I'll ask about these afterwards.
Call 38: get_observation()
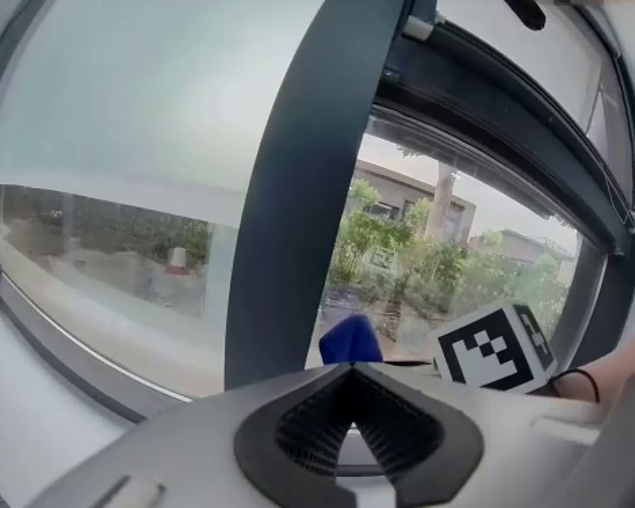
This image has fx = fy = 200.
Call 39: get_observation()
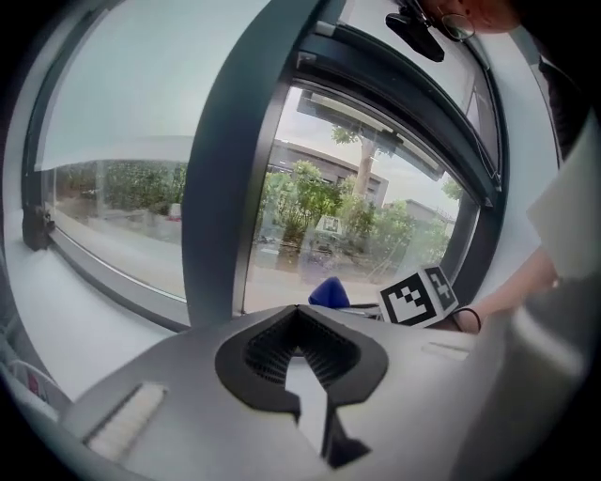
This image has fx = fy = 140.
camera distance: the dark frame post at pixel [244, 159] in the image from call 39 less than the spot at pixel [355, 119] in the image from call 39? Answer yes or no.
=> yes
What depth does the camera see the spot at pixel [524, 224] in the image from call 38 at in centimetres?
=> about 32.4 cm
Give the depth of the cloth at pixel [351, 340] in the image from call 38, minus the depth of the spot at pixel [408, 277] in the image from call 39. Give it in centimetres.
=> 7.3 cm
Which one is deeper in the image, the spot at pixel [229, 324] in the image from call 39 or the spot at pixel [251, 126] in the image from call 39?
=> the spot at pixel [251, 126] in the image from call 39
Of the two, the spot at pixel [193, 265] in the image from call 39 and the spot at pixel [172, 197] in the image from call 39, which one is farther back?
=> the spot at pixel [172, 197] in the image from call 39
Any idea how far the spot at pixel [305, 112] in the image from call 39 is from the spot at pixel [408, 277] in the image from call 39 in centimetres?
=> about 36.4 cm
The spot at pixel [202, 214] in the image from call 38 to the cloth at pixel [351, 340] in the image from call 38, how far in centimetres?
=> about 25.8 cm
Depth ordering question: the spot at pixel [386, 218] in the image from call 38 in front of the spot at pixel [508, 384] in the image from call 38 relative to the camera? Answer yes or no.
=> no
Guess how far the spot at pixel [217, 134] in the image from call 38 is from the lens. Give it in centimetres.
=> about 25.9 cm
